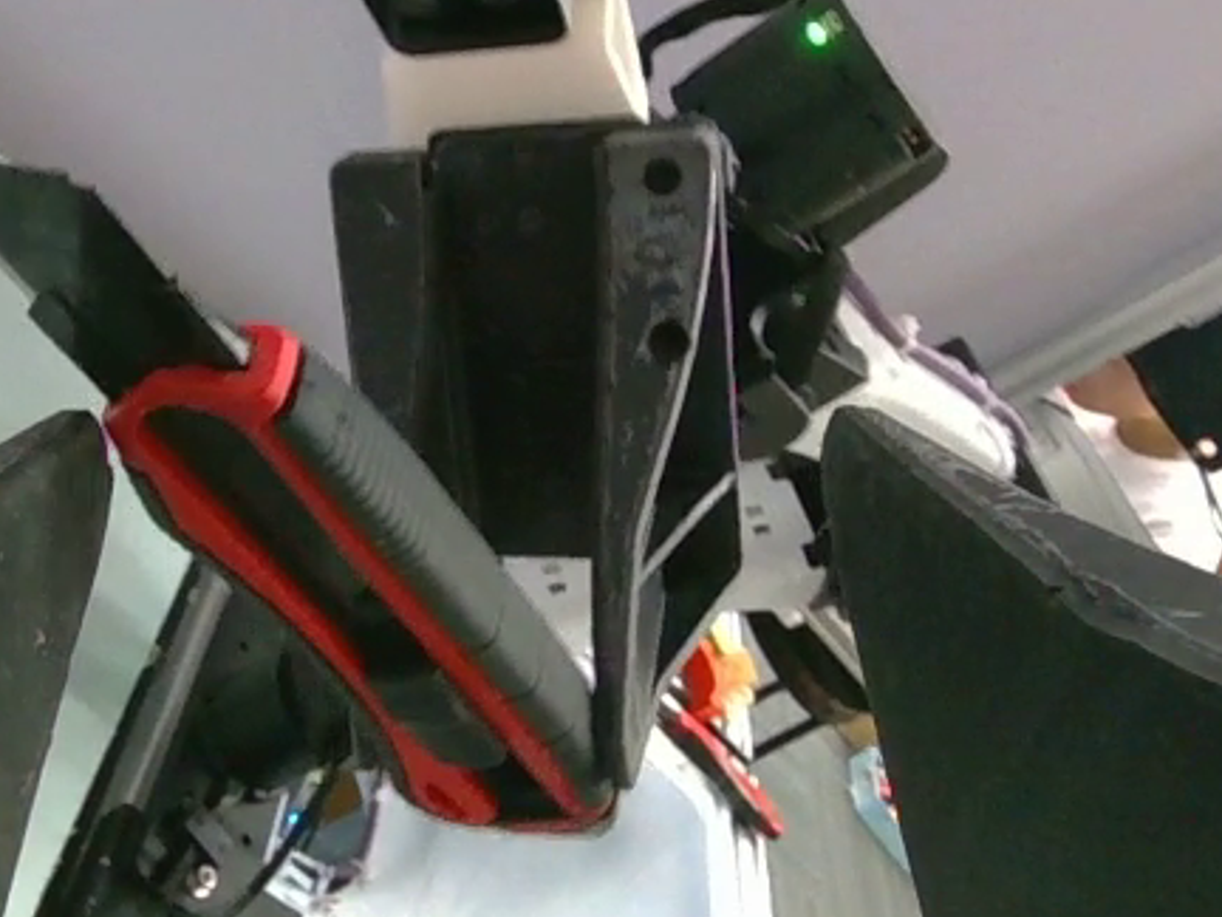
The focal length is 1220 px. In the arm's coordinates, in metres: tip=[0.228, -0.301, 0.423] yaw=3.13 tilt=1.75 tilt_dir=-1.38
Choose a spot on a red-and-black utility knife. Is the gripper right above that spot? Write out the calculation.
Red-and-black utility knife: pixel (284, 479)
Spot straight below the gripper: (374, 486)
Gap right in the picture: about -0.010 m
Gap up in the picture: about -0.003 m
Picture right, in the arm's axes = (cos(yaw), sin(yaw)) = (cos(3.13), sin(3.13)) = (-1.000, 0.012)
Picture up, in the arm's axes = (-sin(yaw), cos(yaw)) = (-0.012, -1.000)
Move = gap right * picture right + gap up * picture up = -0.010 * (-1.000, 0.012) + (-0.003) * (-0.012, -1.000) = (0.010, 0.003) m
Goal = tip + move = (0.228, -0.301) + (0.010, 0.003) = (0.238, -0.298) m
Length of the move = sqrt(0.010^2 + 0.003^2) = 0.010 m
Lined up (within 0.02 m)? 0.010 < 0.02, so yes
